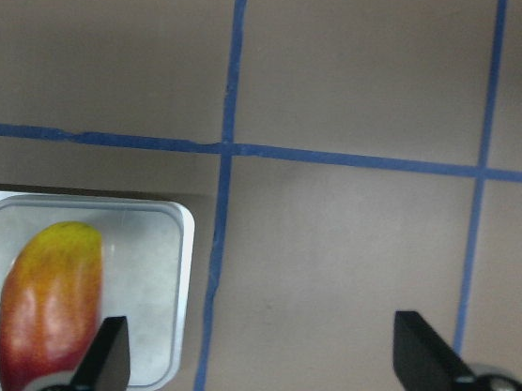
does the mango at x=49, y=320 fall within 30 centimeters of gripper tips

yep

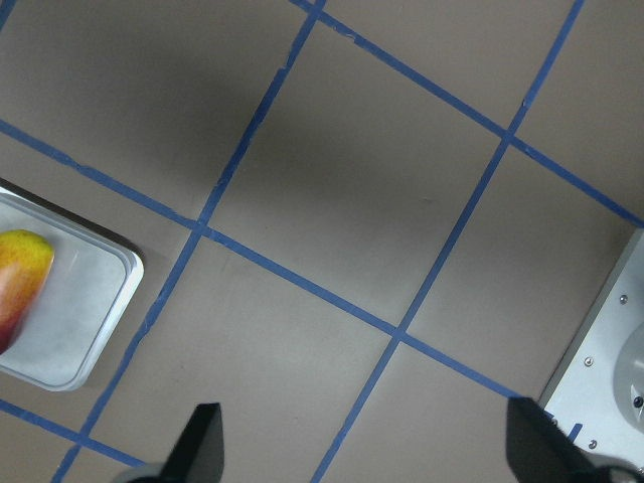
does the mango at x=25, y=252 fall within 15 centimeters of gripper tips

nope

